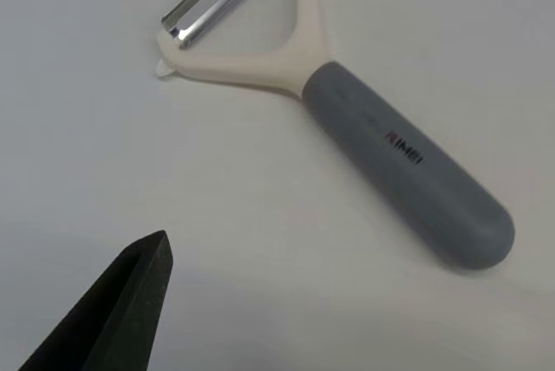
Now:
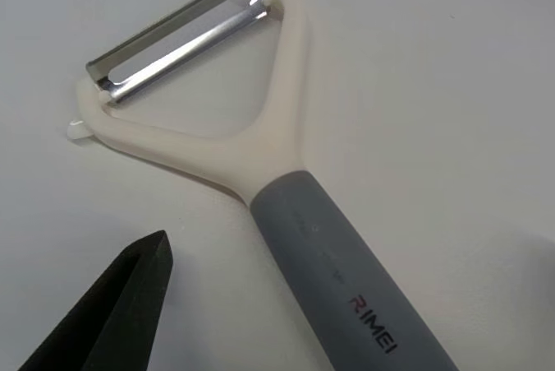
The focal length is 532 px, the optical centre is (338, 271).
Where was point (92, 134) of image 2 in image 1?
[174, 70]
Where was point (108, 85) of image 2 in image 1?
[177, 33]
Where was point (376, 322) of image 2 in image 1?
[406, 145]
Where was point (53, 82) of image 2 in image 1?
[136, 39]
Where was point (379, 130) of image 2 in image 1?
[381, 27]
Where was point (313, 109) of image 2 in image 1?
[329, 21]
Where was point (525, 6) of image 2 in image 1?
out of view
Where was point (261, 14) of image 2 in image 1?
out of view
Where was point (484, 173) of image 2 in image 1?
[464, 43]
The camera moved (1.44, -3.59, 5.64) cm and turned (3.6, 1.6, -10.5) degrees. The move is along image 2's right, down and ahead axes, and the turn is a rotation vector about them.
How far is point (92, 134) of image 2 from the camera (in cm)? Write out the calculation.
Same point in image 1: (174, 70)
Lens distortion: small
With the camera's turn undone = (174, 70) rotated by (-3.6, -1.6, 10.5) degrees = (198, 79)
Disparity in x = 198 - 92 = 106 px
Pixels from centre = 198 - 338 = -140 px
Depth = (focal length * move right - pixels from centre * move ahead) / disparity = (532 * 1.44 - (-140) * 5.64) / 106 = (766.08 - (-789.6)) / 106 = 1555.68 / 106 = 14.7 cm
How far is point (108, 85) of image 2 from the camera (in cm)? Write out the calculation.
Same point in image 1: (177, 33)
Lens distortion: small
With the camera's turn undone = (177, 33) rotated by (-3.6, -1.6, 10.5) degrees = (208, 44)
Disparity in x = 208 - 108 = 100 px
Pixels from centre = 208 - 338 = -130 px
Depth = (focal length * move right - pixels from centre * move ahead) / disparity = (532 * 1.44 - (-130) * 5.64) / 100 = (766.08 - (-733.2)) / 100 = 1499.28 / 100 = 15.0 cm
